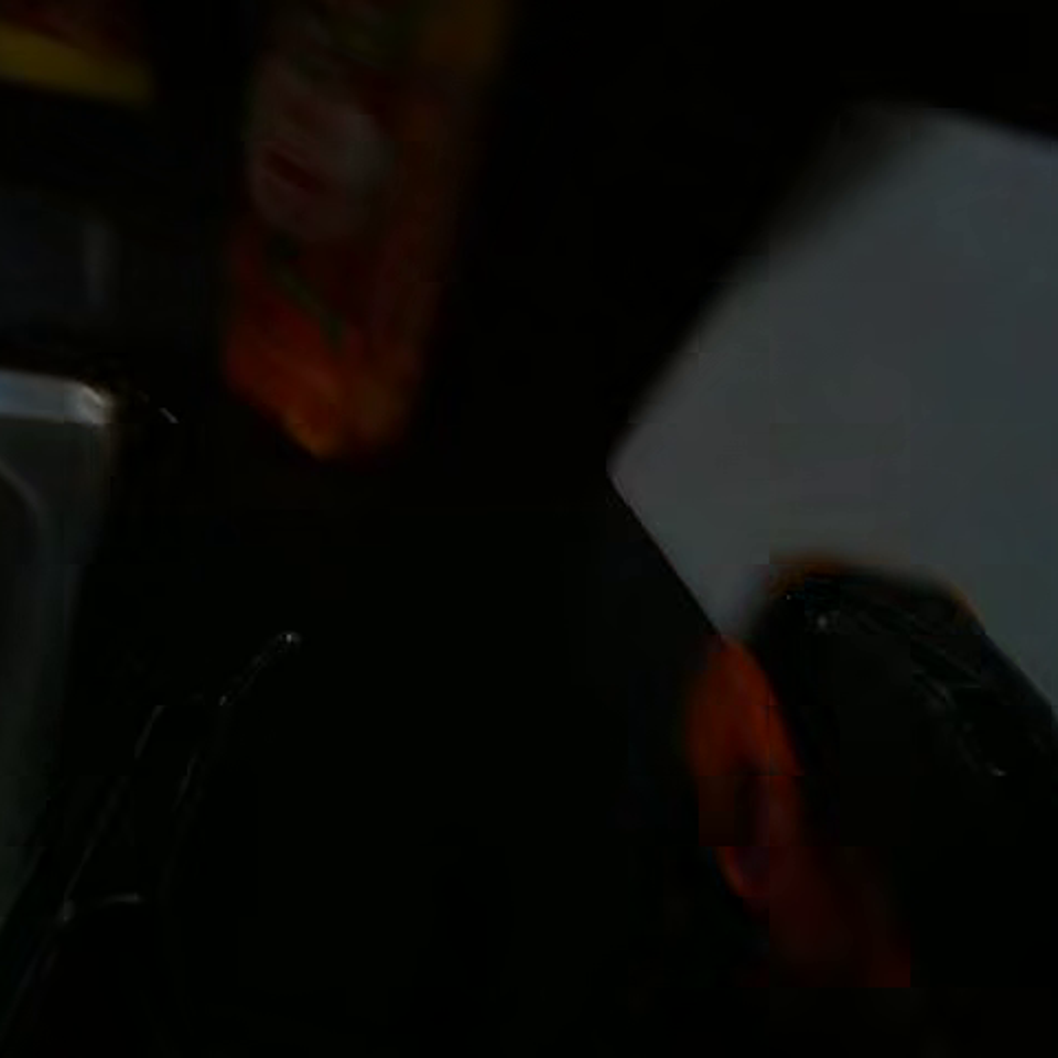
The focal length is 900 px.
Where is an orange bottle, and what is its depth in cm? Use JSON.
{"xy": [366, 87], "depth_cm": 32.0}
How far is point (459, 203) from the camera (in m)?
0.357
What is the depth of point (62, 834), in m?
0.065
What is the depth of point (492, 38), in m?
0.323
